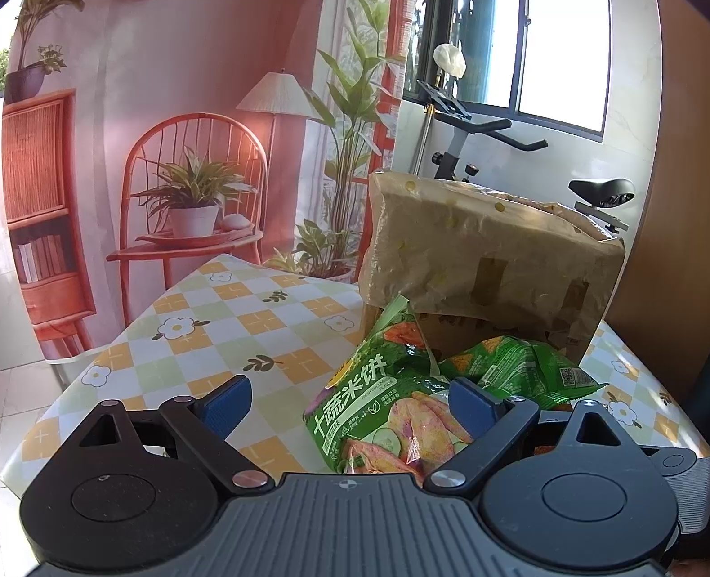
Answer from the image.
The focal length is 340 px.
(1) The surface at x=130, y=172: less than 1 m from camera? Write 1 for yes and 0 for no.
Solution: 1
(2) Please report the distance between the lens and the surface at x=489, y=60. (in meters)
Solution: 1.408 m
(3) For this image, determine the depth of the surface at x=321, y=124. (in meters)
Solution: 0.931 m
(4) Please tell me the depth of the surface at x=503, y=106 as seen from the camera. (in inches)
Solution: 55.0 in
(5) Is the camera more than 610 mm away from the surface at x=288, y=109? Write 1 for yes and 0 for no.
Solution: 1
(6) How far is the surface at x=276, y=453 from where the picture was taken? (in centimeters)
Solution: 27.7 cm
